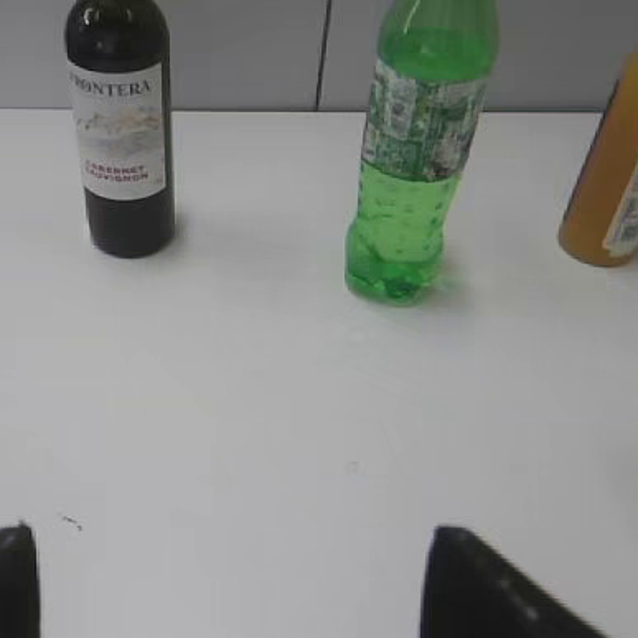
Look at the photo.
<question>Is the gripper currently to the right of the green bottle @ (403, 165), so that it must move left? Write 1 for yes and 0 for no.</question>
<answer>0</answer>
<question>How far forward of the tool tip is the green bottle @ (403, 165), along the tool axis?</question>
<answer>357 mm from the fingertips.</answer>
